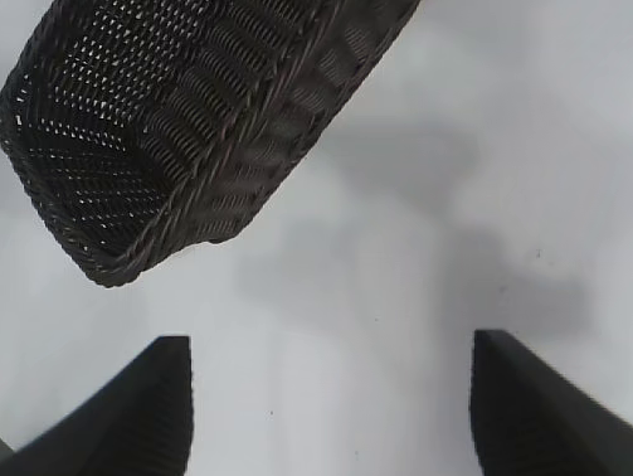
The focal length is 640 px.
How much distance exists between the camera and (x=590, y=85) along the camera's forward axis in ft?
0.99

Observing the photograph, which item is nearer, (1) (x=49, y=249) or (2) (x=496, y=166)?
(2) (x=496, y=166)

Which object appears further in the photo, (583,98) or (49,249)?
(49,249)

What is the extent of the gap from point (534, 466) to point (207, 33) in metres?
0.38

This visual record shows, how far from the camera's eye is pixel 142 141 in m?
0.43

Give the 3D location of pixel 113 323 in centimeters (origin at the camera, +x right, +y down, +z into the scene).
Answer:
(-13.9, 5.9, 43.9)

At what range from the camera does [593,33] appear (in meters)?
0.31

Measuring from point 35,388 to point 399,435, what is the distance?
0.29 meters

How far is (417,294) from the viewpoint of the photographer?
0.33 m

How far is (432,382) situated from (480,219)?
8.5 centimetres

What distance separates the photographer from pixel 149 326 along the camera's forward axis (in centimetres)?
42.2

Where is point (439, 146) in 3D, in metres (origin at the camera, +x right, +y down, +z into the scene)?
(0.066, -0.049, 0.333)

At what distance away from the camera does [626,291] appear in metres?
0.28

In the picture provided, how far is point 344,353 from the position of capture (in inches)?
13.62

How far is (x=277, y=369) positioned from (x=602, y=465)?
30.2cm

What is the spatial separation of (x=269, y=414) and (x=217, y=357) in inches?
1.98

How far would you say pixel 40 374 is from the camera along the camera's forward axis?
1.551 ft

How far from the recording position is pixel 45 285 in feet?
1.57

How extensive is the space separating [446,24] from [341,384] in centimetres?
20.5

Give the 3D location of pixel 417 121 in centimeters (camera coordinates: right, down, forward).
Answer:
(5.6, -6.4, 34.2)

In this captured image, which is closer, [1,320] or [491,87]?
[491,87]
